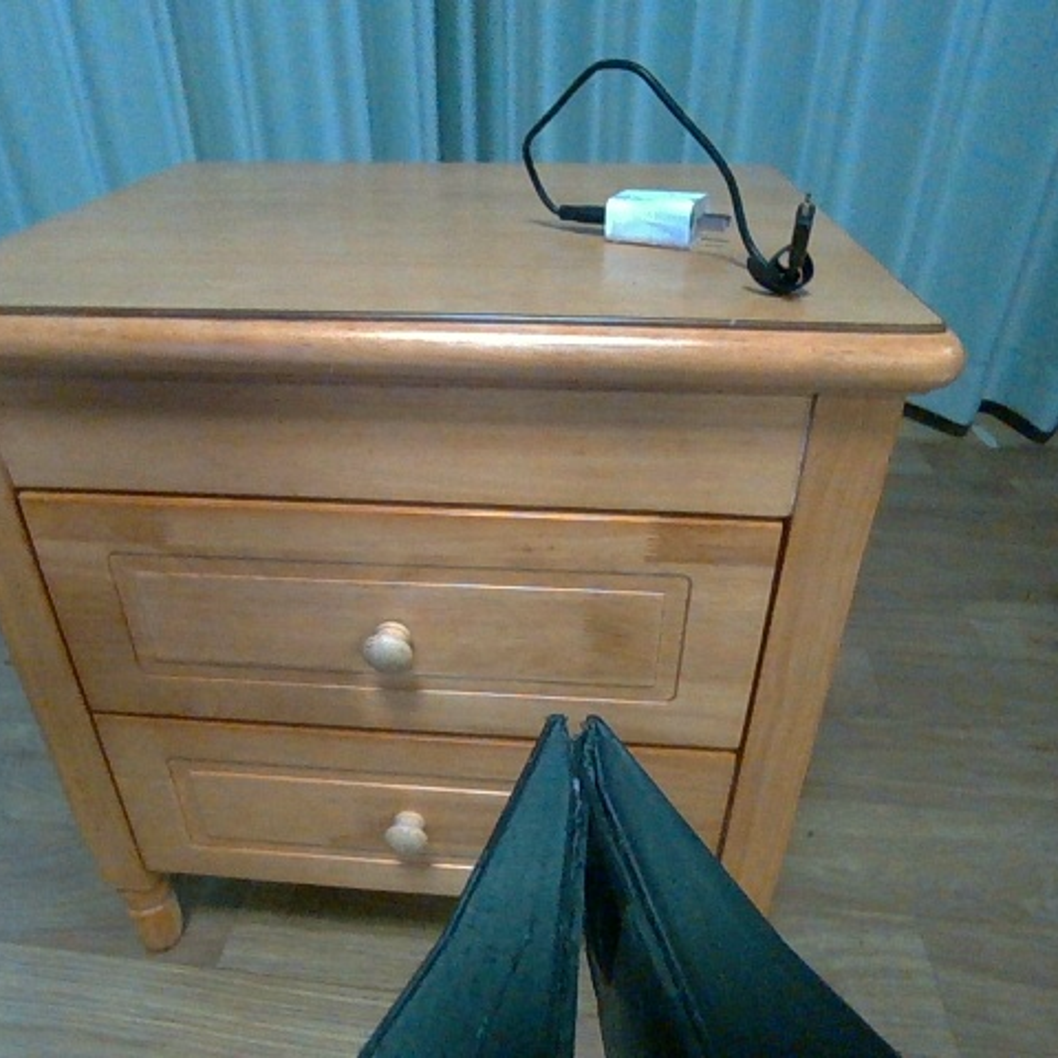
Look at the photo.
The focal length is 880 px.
If a plate must go to the right of both the round knob and the white charger plug in the image, which one must it go beside, the round knob or the white charger plug? Format: JSON
Answer: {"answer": "the white charger plug"}
Does moving the round knob leftward, as the camera sees it, eat into the gap between it and the white charger plug? Format: JSON
Answer: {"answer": "no"}
Left or right: which direction should I push the drawer @ (219, 620) to widen its gap from the photo's centre line? Format: JSON
Answer: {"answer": "left"}
If you faced the camera, which of your ears, left or right, would be farther from the drawer @ (219, 620)? Format: JSON
Answer: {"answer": "left"}
